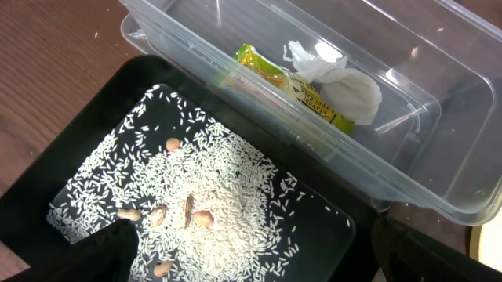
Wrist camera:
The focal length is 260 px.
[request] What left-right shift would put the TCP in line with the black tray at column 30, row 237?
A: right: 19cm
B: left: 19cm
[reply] B
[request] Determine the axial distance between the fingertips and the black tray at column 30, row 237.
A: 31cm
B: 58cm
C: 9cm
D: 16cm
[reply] C
